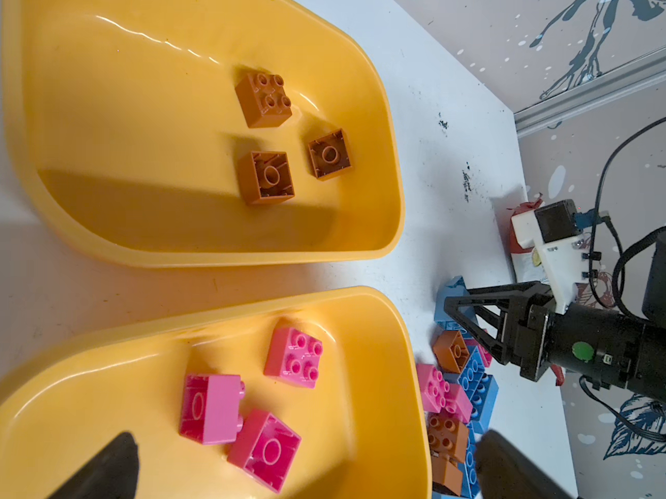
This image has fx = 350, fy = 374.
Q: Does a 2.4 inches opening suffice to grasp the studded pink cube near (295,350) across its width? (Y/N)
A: Y
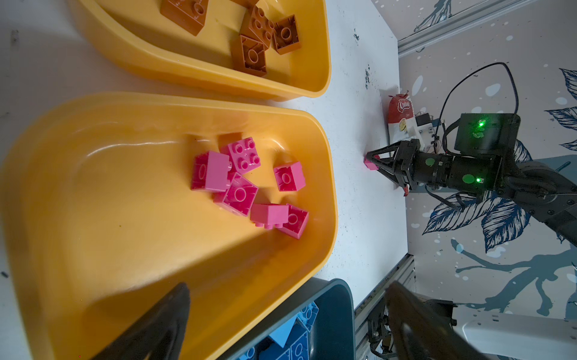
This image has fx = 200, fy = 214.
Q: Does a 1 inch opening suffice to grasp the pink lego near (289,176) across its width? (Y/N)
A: N
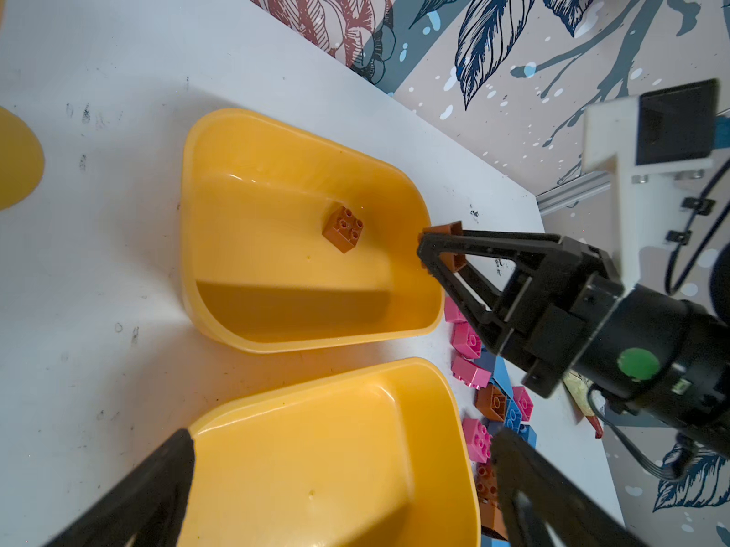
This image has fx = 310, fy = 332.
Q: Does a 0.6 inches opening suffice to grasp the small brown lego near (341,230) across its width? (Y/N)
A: N
